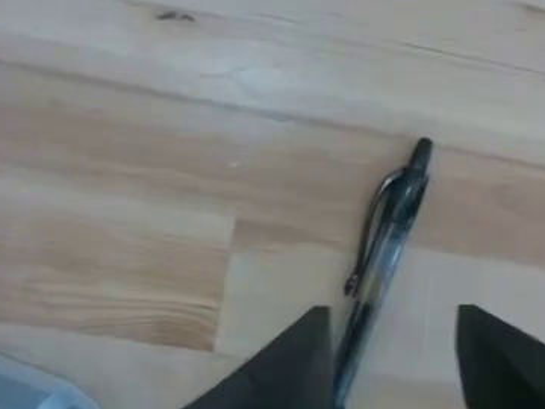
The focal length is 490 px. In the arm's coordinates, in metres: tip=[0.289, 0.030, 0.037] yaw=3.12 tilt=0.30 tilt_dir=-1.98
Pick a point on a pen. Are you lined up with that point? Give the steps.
Pen: at (382, 243)
Where the gripper would land: (359, 280)
Error right in the picture ≈ 0.007 m
Error up in the picture ≈ 0.012 m
Picture right, in the arm's axes = (cos(yaw), sin(yaw)) = (cos(3.12), sin(3.12)) = (-1.000, 0.022)
Picture up, in the arm's axes = (-sin(yaw), cos(yaw)) = (-0.022, -1.000)
Move = error right × picture right + error up × picture up = 0.007 × (-1.000, 0.022) + 0.012 × (-0.022, -1.000) = (-0.007, -0.012) m
Goal = tip + move = (0.289, 0.030) + (-0.007, -0.012) = (0.282, 0.018) m
Length of the move = √((-0.007)² + (-0.012)²) = 0.014 m
Lined up (within 0.02 m)? 0.014 < 0.02, so yes
